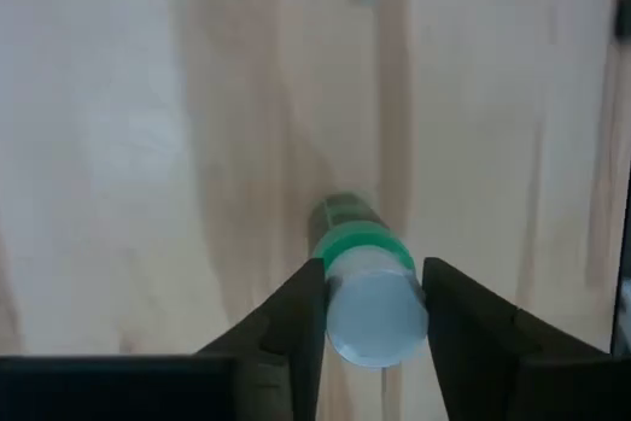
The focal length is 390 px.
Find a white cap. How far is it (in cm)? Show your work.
Pixel: (378, 313)
Endpoints: (377, 247), (377, 367)
Span in the image = 367 - 247 = 120 px
Real span ~ 3.1 cm
Distance from the camera = focal length * real span / span in the image = 390 * 3.1 / 120 = 10.1 cm
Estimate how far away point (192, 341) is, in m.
0.205
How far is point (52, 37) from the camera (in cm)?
16.8
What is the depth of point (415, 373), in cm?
22.8
